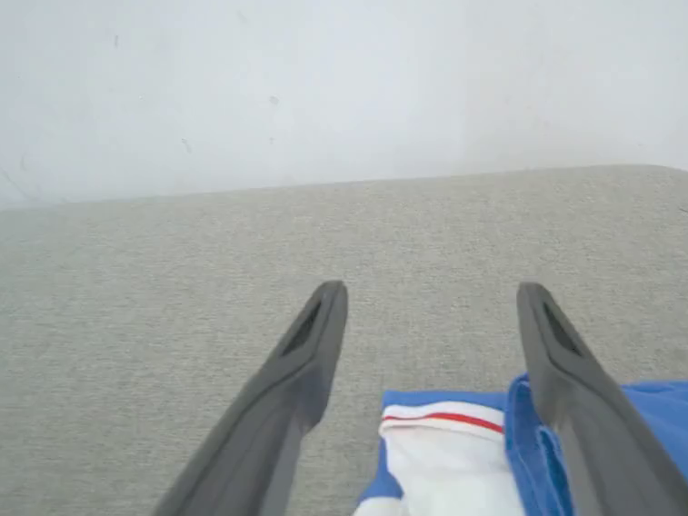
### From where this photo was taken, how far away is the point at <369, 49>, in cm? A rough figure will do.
49 cm, roughly.

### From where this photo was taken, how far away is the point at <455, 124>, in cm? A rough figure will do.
53 cm, roughly.

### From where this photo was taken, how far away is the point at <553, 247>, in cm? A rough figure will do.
29 cm, roughly.

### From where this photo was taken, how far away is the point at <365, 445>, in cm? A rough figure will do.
21 cm, roughly.

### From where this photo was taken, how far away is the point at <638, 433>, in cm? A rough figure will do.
6 cm, roughly.

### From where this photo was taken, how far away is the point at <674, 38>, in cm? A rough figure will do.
42 cm, roughly.

